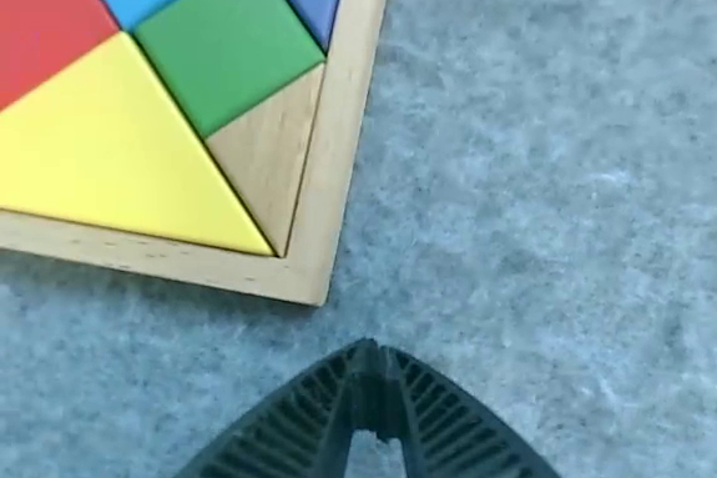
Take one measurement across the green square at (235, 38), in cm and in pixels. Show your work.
Physical size ≈ 3.5 cm
Edges: (167, 84), (288, 4)
Apparent size = √((288 − 167)² + (84 − 4)²) = 145 px
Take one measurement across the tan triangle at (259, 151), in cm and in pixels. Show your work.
Physical size ≈ 2.4 cm
Edges: (207, 140), (305, 161)
Apparent size = √((305 − 207)² + (161 − 140)²) = 100 px
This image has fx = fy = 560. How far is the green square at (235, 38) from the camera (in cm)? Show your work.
Distance = focal length × physical size ÷ apparent size = 560 × 3.5 ÷ 145 = 13.5 cm
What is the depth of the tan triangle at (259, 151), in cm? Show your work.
Distance = focal length × physical size ÷ apparent size = 560 × 2.4 ÷ 100 = 13.4 cm
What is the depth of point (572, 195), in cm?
13.8
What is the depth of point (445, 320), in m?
0.14
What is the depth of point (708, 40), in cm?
14.1
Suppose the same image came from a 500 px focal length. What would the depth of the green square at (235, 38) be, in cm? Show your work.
Distance = focal length × physical size ÷ apparent size = 500 × 3.5 ÷ 145 = 12.1 cm
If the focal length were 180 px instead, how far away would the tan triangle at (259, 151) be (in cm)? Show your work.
Distance = focal length × physical size ÷ apparent size = 180 × 2.4 ÷ 100 = 4.3 cm
